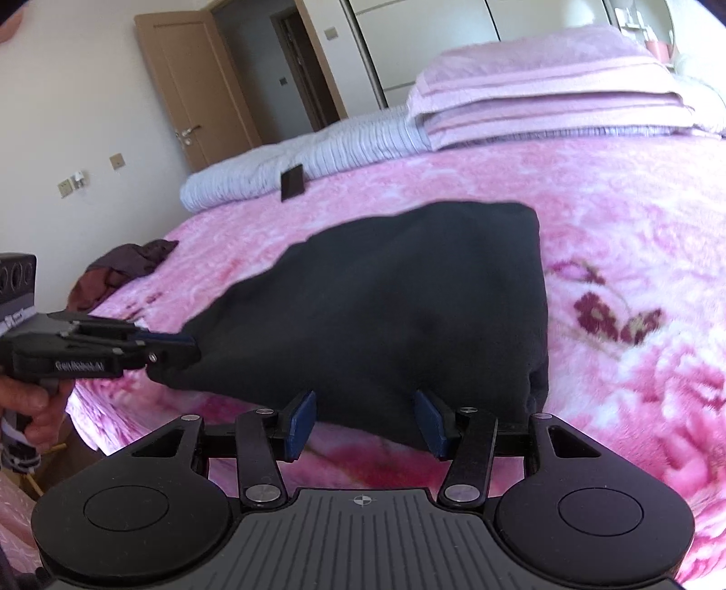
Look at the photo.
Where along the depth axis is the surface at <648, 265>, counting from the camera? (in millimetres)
approximately 208 millimetres
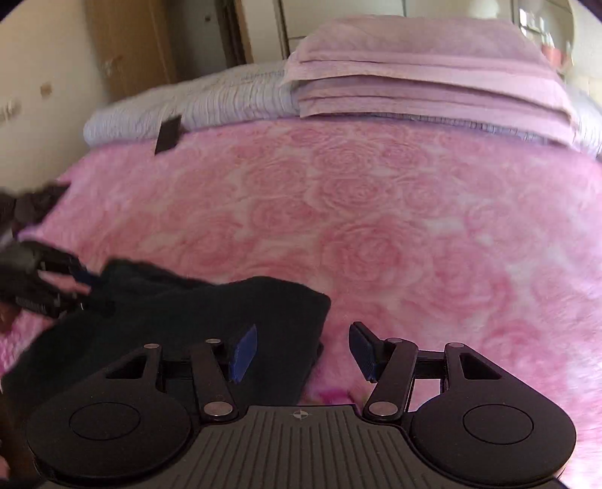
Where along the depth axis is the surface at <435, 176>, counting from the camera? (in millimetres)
approximately 383 millimetres
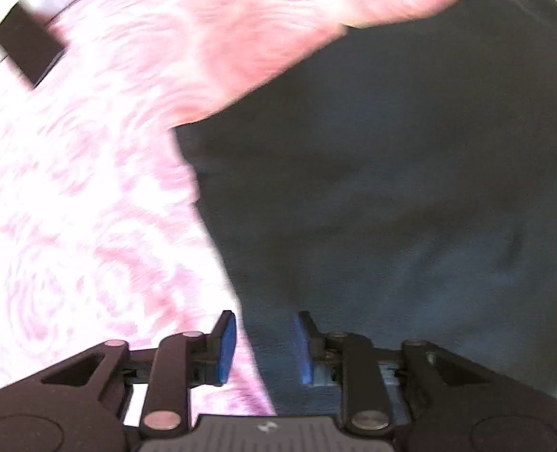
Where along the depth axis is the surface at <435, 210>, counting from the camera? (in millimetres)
approximately 222 millimetres
